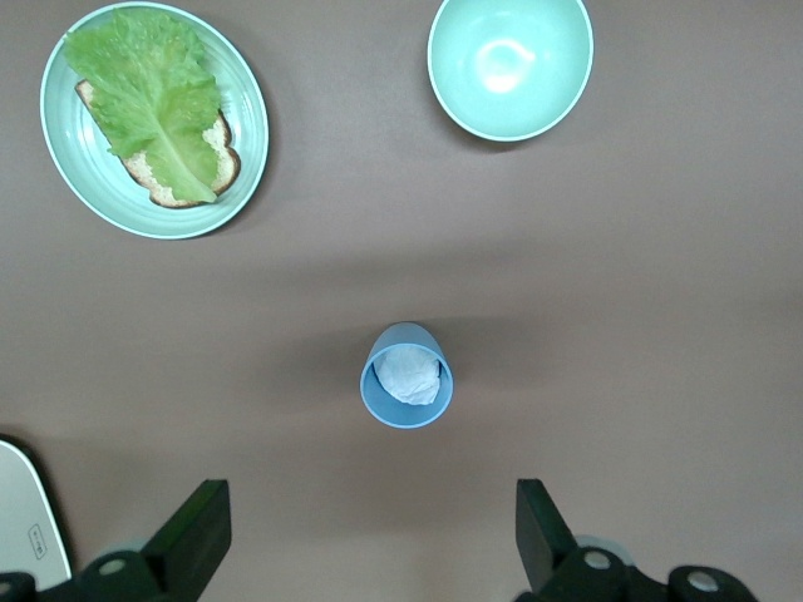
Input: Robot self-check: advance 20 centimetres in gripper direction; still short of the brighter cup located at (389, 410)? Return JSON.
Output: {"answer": true}
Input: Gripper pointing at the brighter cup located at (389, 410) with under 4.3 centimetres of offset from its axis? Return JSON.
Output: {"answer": false}
